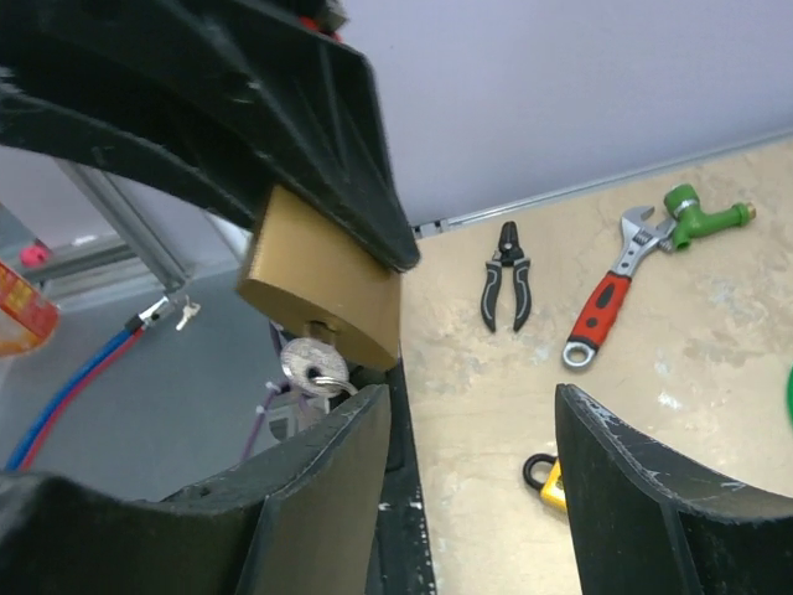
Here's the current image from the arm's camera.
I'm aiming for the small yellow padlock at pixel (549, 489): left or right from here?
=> Right
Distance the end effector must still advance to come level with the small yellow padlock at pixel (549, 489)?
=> 12 centimetres
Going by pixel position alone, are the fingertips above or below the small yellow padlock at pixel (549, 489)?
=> Above
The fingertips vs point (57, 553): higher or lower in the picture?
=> Higher
